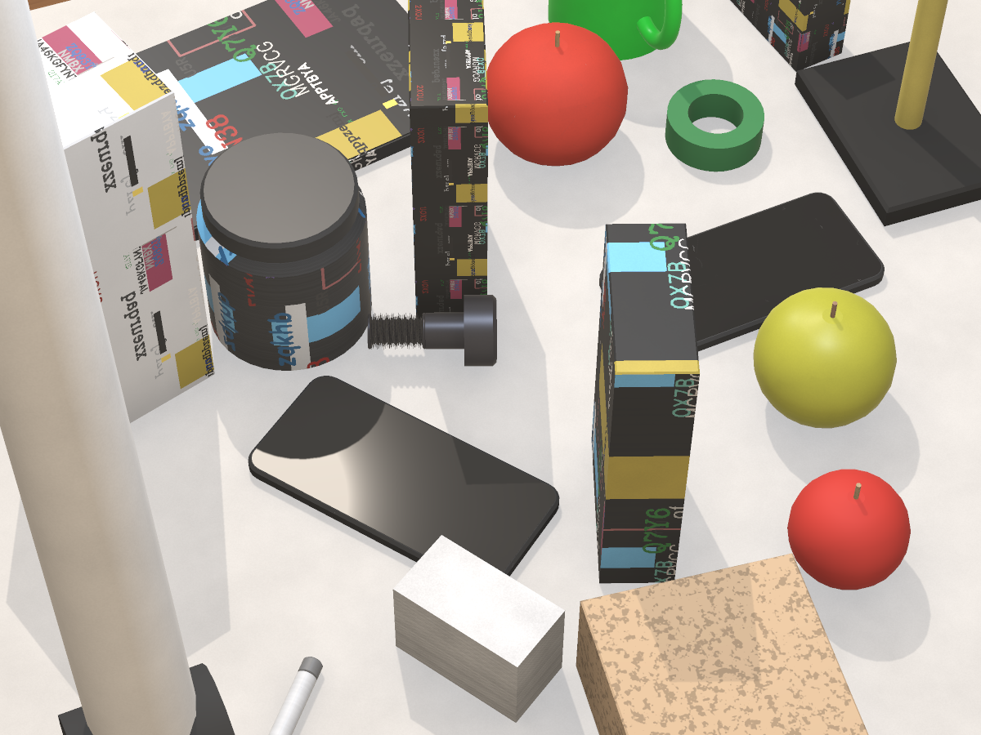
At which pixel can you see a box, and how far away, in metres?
(643, 401), 1.024 metres

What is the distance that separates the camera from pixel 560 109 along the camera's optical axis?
126.2 centimetres

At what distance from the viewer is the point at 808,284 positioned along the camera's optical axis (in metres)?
1.252

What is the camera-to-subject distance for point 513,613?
1.069 meters

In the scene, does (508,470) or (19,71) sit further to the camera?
(508,470)

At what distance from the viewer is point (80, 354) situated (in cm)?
73.1

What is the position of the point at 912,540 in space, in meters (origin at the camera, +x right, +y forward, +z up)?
(0.213, 1.158, -0.087)

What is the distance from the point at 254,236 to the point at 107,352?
1.333ft

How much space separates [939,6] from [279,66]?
15.12 inches

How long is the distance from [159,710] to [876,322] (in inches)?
18.91

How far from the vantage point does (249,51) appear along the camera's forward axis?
4.462ft

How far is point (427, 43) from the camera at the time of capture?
3.740 feet

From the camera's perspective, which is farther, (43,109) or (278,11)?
(278,11)

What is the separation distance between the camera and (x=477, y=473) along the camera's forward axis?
1.172 m

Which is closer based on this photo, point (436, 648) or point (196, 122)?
point (436, 648)

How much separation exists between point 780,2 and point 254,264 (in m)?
0.384

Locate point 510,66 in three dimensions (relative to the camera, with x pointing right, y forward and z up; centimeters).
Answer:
(1.1, 127.2, 16.7)

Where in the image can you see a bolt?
(445, 331)

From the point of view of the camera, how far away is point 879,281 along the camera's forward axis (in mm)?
1260
